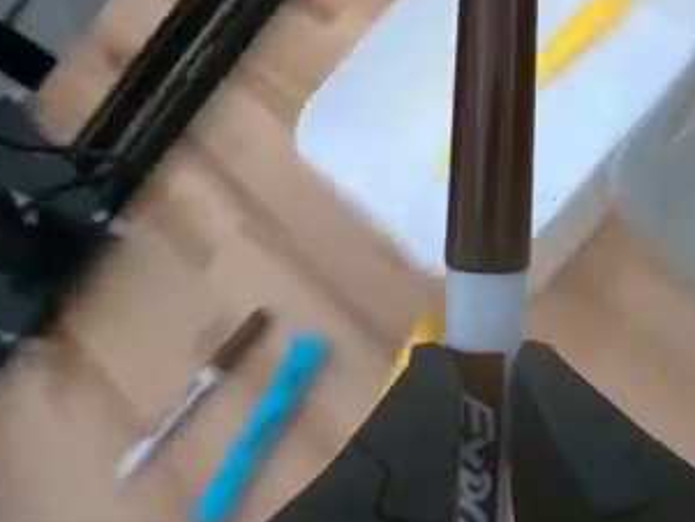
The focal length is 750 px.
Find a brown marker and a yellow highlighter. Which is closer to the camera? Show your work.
Brown marker: at (488, 227), depth ≈ 10.0 cm
Yellow highlighter: at (601, 12), depth ≈ 41.1 cm
Compare the depths: 10.0 < 41.1
Answer: brown marker
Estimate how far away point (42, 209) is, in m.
0.532
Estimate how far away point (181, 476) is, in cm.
44.5
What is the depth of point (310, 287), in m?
0.449
